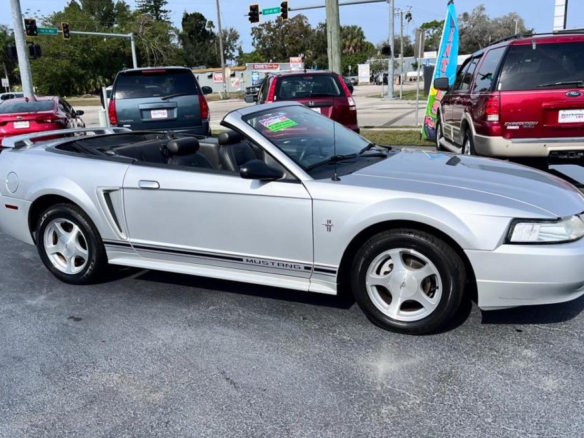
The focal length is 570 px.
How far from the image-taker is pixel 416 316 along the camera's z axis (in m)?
3.49

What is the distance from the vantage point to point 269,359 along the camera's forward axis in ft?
10.9

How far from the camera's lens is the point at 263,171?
11.9 ft

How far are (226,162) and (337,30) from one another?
11613 millimetres

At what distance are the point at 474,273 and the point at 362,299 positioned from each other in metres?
0.70

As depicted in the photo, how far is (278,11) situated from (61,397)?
93.8ft

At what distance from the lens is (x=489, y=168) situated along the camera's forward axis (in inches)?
161

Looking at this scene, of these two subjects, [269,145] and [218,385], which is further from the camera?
[269,145]

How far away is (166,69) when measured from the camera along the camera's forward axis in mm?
10546

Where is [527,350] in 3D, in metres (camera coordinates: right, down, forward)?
(1.37, 0.76, 3.32)

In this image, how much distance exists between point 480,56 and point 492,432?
7042 mm

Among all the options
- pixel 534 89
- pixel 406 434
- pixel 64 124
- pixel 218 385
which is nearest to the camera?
pixel 406 434

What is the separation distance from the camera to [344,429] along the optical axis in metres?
2.63

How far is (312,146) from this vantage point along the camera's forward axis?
416 cm

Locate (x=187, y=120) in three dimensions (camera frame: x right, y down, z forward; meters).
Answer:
(-1.93, -1.82, 10.49)

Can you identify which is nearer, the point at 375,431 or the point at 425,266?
the point at 375,431

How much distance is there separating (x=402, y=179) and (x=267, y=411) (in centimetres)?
166

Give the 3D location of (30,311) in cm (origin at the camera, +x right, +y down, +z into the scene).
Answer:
(-193, 69, 416)

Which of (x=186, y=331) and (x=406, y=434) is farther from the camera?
(x=186, y=331)

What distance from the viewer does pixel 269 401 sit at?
9.46 feet

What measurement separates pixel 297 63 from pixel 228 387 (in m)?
39.2

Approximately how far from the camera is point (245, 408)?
283 cm

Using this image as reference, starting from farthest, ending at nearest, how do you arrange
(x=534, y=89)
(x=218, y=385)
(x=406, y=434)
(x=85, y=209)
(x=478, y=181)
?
1. (x=534, y=89)
2. (x=85, y=209)
3. (x=478, y=181)
4. (x=218, y=385)
5. (x=406, y=434)
